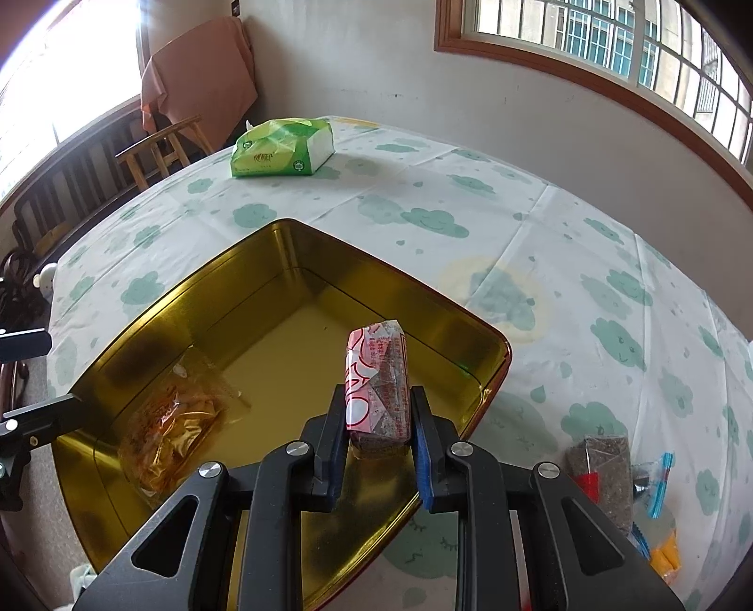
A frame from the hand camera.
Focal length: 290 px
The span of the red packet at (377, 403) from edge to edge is 2.3 cm.
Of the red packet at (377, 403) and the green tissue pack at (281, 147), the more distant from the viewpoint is the green tissue pack.
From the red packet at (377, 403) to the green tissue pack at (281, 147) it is 36.0 cm.
